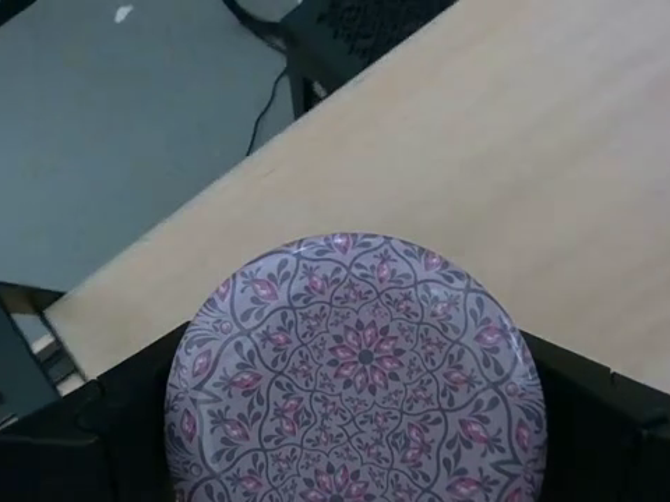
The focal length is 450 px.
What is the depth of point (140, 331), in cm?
12.7
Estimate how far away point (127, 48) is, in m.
1.238
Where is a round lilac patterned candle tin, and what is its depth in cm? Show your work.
Position in the image: (356, 370)
Edges: (172, 367), (535, 367)
Span in the image = 535 - 172 = 363 px
Real span ~ 5.8 cm
Distance = focal length * real span / span in the image = 450 * 5.8 / 363 = 7.2 cm
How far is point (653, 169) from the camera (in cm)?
12.8
